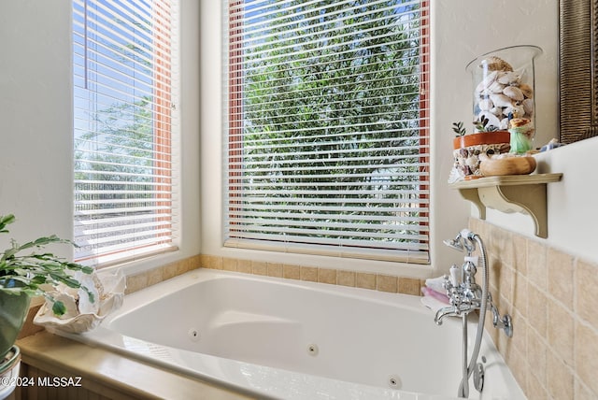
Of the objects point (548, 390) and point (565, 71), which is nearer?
point (548, 390)

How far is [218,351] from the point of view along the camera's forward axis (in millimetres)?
1651

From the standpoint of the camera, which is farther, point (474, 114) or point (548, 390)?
point (474, 114)

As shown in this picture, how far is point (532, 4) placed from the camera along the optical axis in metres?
1.25

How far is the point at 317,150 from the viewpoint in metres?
1.73

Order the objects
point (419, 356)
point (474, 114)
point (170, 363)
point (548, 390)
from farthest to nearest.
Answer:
point (419, 356) > point (474, 114) > point (170, 363) > point (548, 390)

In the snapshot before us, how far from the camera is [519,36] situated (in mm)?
1273

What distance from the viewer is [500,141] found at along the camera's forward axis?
0.88 m

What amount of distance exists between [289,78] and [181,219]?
3.60 ft

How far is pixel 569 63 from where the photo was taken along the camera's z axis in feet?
3.66

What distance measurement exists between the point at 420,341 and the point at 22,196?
171cm

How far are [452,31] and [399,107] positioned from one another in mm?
402

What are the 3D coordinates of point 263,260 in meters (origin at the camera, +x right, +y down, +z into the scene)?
(-0.22, 0.37, 1.81)

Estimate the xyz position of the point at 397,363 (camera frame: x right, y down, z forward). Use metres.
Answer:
(0.46, 0.76, 1.36)

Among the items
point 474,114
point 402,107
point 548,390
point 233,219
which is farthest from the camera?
point 233,219

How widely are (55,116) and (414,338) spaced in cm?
180

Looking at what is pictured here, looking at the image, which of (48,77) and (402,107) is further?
(402,107)

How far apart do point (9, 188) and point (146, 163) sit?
2.17 ft

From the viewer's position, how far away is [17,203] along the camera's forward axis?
1.06m

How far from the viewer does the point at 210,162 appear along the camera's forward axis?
1.98 metres

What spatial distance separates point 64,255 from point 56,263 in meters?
0.50

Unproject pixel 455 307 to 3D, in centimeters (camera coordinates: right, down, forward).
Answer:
(57, 39, 106)

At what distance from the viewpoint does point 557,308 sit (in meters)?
0.62
